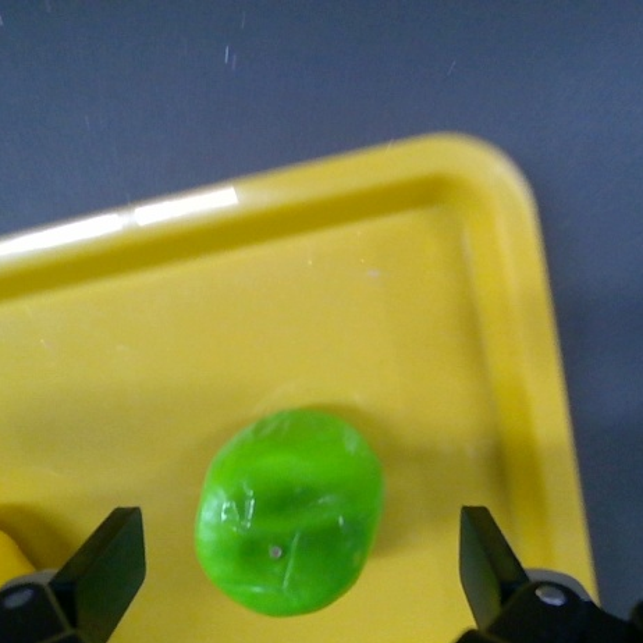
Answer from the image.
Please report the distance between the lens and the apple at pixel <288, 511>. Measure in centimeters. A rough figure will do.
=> 19
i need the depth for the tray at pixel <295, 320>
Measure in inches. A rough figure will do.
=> 9
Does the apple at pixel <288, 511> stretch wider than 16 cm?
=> No.
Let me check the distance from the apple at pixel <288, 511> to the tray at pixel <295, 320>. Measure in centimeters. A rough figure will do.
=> 9
